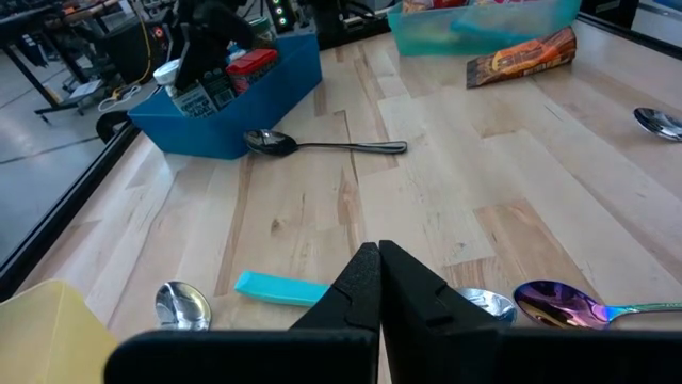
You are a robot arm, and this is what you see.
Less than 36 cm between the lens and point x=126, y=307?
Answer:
yes
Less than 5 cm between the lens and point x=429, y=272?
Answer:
no
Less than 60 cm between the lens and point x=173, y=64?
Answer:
yes
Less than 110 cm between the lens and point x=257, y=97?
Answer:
yes
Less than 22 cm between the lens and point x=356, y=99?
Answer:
no
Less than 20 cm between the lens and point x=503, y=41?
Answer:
no
